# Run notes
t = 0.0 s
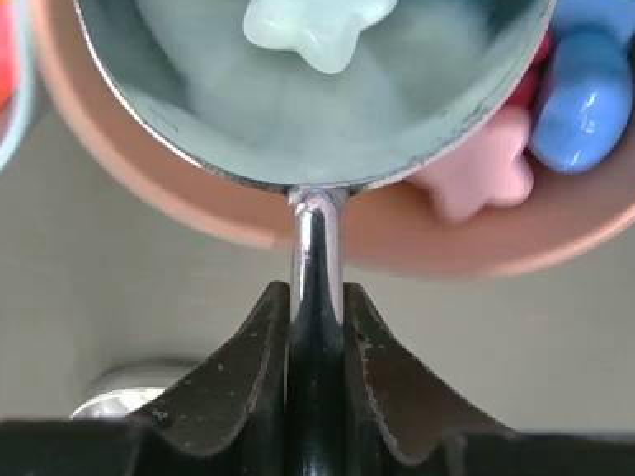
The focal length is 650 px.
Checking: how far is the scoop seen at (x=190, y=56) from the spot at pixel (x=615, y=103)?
Roughly 6.6 centimeters
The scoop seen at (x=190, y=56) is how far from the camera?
Roughly 8.9 centimeters
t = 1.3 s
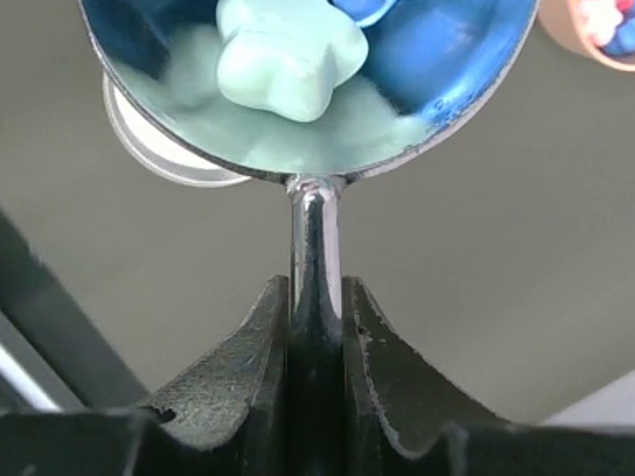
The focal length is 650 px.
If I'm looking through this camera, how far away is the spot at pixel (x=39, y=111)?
Roughly 26.9 centimeters
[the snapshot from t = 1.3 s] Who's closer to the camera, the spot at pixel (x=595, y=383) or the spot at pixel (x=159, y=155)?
The spot at pixel (x=159, y=155)
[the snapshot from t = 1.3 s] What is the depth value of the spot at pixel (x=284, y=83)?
Roughly 11.9 centimeters
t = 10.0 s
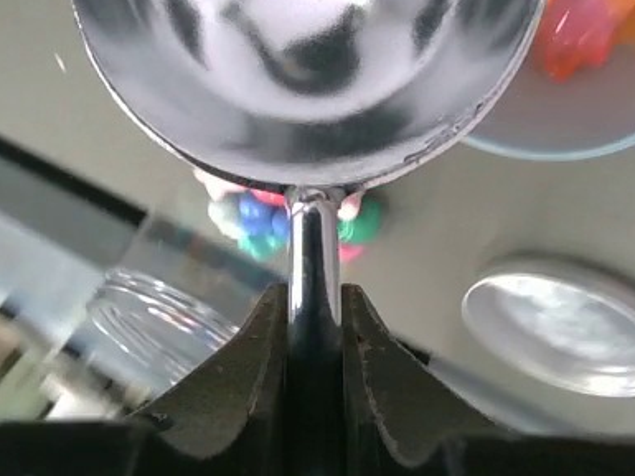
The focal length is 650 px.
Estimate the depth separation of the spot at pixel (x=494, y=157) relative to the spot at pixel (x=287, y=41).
Roughly 11.1 centimeters
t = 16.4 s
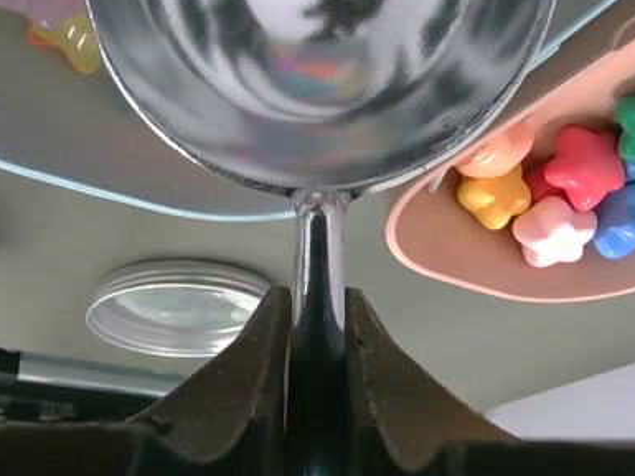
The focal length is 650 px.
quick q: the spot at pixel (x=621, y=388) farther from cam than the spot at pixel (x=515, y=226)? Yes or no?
Yes
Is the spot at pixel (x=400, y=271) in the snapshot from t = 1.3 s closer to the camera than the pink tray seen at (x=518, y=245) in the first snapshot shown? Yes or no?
No
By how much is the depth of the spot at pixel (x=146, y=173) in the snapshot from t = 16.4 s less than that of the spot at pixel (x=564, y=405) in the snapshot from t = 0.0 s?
6.2 centimeters
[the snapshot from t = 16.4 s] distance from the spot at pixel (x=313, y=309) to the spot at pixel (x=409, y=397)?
Roughly 3.1 centimeters
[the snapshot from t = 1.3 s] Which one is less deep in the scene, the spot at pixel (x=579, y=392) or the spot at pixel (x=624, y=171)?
The spot at pixel (x=624, y=171)
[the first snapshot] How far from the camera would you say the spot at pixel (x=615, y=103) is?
Roughly 10.0 centimeters
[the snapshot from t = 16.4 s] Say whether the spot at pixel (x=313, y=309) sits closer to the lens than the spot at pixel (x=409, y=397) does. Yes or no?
No
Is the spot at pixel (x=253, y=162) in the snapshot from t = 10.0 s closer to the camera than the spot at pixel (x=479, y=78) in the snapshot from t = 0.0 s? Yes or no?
No
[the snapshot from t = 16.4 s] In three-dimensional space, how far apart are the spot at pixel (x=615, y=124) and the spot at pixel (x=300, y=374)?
Roughly 13.0 centimeters
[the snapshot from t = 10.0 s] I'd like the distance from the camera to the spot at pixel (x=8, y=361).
Roughly 403.1 centimeters
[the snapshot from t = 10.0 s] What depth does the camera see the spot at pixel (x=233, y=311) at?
Roughly 23.5 centimeters
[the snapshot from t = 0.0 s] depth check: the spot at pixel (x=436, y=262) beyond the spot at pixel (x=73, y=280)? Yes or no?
No
